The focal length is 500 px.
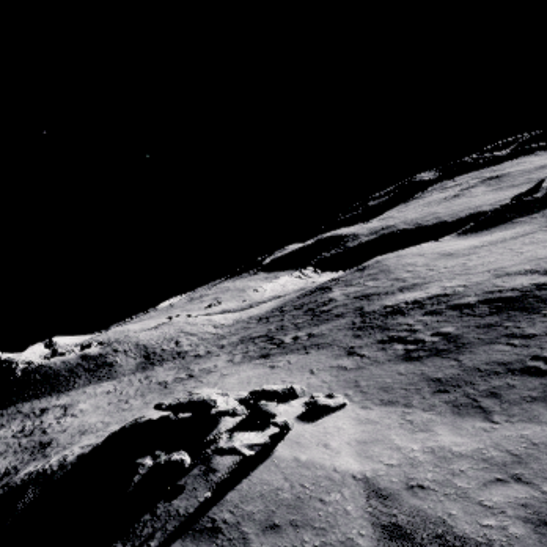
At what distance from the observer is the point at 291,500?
10052mm

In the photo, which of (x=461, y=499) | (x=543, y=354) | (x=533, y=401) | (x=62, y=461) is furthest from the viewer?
(x=62, y=461)

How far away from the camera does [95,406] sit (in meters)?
29.4

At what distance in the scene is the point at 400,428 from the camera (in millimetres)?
11767

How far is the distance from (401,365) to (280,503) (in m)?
6.92

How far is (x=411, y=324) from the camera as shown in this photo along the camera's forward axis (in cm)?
1911

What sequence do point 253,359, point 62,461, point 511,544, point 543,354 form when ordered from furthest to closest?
1. point 253,359
2. point 62,461
3. point 543,354
4. point 511,544

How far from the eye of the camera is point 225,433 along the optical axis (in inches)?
538

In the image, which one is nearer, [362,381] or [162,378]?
[362,381]

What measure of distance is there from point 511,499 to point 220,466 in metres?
6.39

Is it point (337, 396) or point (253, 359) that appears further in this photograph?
point (253, 359)

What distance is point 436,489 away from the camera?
361 inches

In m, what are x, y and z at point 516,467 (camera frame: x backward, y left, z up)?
(-9.17, -4.32, -3.53)

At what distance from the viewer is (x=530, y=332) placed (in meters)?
14.4

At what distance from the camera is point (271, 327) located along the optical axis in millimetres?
30575

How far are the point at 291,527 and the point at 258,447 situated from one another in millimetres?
1798

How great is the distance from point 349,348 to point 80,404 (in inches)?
821

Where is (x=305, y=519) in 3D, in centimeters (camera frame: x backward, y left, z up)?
(-945, -59, -475)

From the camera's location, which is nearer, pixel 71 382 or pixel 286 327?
pixel 286 327

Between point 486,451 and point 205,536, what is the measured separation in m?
5.76

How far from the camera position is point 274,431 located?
13156 mm

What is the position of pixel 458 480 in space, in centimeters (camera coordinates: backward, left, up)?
(-926, -334, -382)

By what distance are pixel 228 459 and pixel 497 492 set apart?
6.10m
